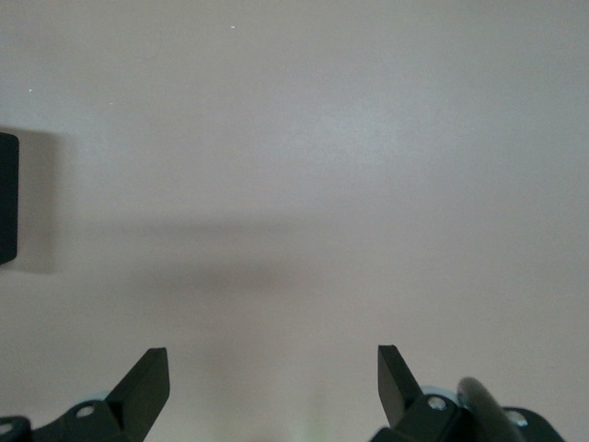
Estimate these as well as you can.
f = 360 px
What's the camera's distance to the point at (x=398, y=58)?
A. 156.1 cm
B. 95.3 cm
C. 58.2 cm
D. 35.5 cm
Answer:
C
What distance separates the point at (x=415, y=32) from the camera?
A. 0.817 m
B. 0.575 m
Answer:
B
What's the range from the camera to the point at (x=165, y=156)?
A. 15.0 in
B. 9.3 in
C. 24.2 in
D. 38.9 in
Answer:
C
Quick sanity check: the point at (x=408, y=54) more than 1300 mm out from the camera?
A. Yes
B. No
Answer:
B
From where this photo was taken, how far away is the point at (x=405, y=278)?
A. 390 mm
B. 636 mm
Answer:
B
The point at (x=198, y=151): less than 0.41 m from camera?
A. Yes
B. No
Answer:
B
